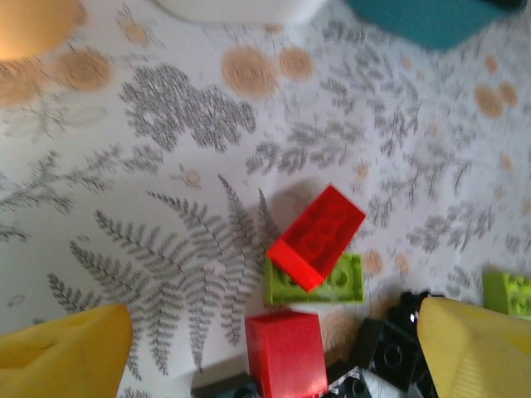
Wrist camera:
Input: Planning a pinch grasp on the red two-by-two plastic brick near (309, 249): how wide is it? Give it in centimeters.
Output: I'd say 3.1 cm.
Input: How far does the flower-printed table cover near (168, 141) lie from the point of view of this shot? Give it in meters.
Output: The flower-printed table cover near (168, 141) sits about 0.198 m away.
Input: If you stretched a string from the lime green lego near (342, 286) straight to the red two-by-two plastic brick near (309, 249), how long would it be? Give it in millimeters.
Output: 47 mm or so.
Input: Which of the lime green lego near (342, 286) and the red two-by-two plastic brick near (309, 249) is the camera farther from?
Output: The lime green lego, by depth.
